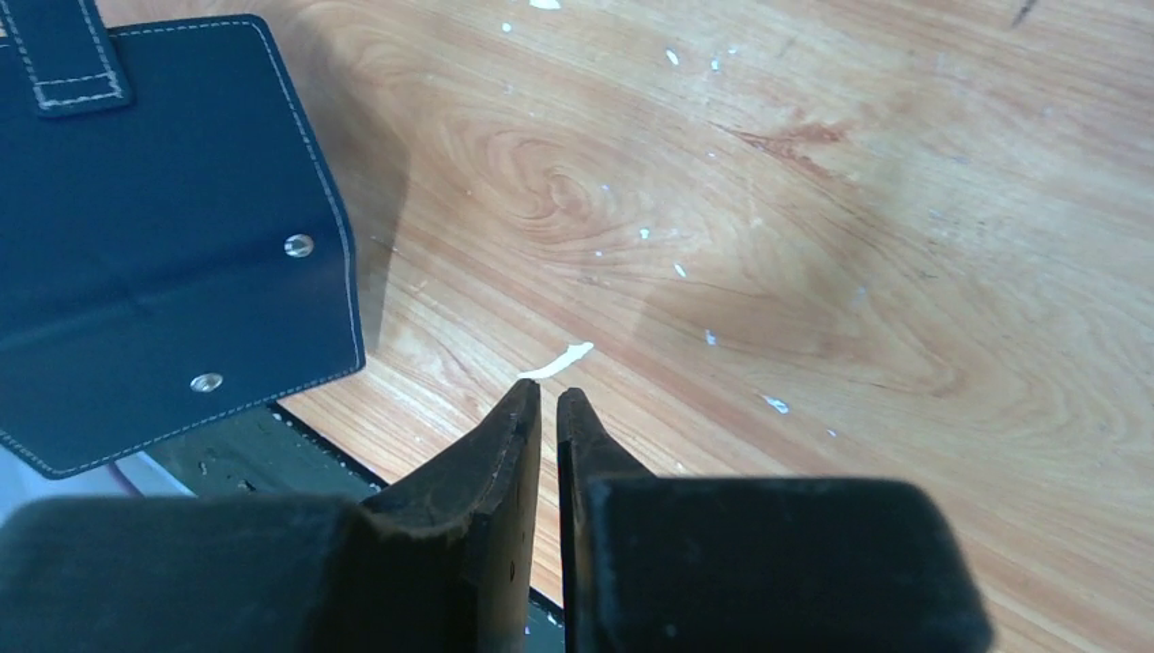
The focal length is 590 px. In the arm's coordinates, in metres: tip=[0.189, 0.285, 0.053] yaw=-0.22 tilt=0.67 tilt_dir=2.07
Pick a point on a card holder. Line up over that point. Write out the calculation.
Card holder: pixel (178, 265)
Spot straight below the gripper: (612, 337)
Error right in the picture ~ -0.090 m
Error up in the picture ~ 0.031 m
Picture right, in the arm's axes = (cos(yaw), sin(yaw)) = (cos(-0.22), sin(-0.22)) = (0.976, -0.218)
Picture up, in the arm's axes = (-sin(yaw), cos(yaw)) = (0.218, 0.976)
Move = error right * picture right + error up * picture up = -0.090 * (0.976, -0.218) + 0.031 * (0.218, 0.976) = (-0.081, 0.050) m
Goal = tip + move = (0.189, 0.285) + (-0.081, 0.050) = (0.108, 0.335) m
Length of the move = sqrt((-0.081)**2 + 0.050**2) = 0.095 m
Lined up before the move (within 0.02 m)? 0.095 >= 0.02, so no
